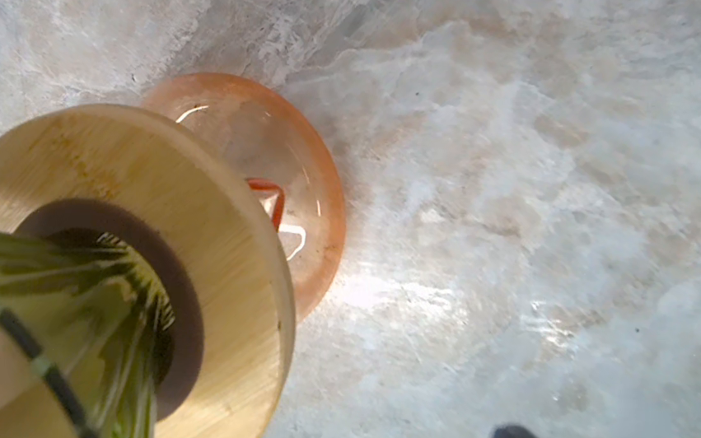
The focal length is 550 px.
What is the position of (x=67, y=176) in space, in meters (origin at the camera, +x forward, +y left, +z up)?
(0.125, 0.070, 0.009)

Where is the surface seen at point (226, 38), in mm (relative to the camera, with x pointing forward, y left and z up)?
(210, 50, 68)

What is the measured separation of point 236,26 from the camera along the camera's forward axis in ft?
0.683

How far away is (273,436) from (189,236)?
16.4 cm

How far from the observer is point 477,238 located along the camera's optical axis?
222 mm

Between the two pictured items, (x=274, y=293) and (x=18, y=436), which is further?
(x=274, y=293)

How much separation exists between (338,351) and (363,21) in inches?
5.03

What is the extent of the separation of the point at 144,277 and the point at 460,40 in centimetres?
13.2

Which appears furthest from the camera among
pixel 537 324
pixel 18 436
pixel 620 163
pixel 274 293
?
pixel 537 324

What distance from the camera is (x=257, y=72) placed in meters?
0.213

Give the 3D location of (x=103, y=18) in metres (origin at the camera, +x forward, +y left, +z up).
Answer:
(0.214, 0.106, 0.080)

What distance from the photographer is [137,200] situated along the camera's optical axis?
124 millimetres

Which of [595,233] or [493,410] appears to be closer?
[595,233]

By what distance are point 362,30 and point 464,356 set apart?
0.125m

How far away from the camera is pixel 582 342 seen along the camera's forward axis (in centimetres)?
22.9

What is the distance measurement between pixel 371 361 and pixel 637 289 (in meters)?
0.099

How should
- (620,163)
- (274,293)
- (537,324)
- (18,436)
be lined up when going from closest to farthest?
(18,436) < (274,293) < (620,163) < (537,324)

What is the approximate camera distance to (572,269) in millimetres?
221

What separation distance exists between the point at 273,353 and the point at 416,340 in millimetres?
116

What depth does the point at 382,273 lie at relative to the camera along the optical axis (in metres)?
0.232

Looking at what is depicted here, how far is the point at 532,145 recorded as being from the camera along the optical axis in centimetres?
20.9

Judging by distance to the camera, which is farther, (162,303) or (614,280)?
(614,280)

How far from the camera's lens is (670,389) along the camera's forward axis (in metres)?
0.230
